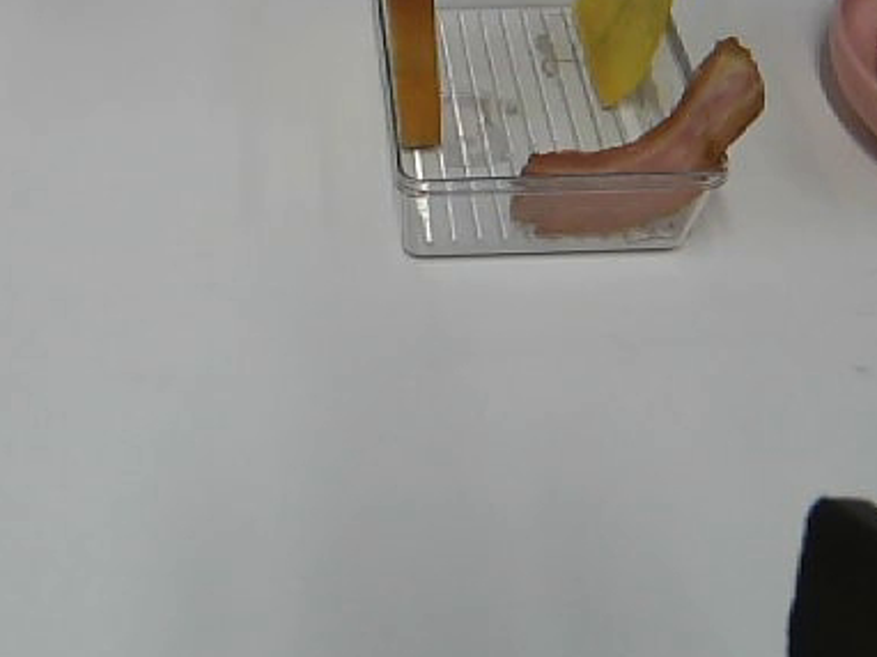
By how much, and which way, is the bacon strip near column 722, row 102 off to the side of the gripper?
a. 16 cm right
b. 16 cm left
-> a
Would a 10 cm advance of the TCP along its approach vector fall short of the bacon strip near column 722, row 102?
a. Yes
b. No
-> a
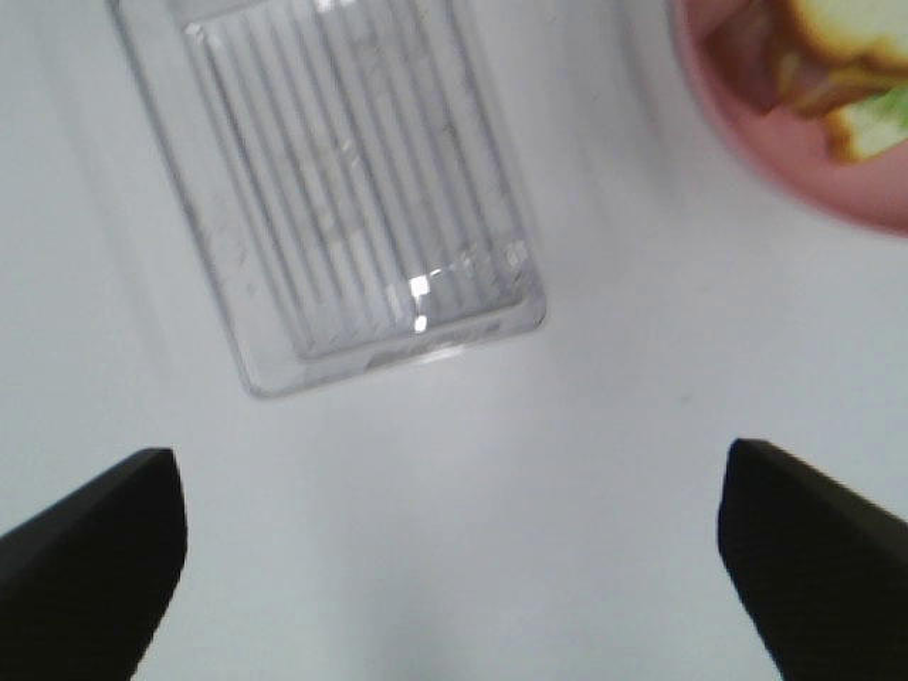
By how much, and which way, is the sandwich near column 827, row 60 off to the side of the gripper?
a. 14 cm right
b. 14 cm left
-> a
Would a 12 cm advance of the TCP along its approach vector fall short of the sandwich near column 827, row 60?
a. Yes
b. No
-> a
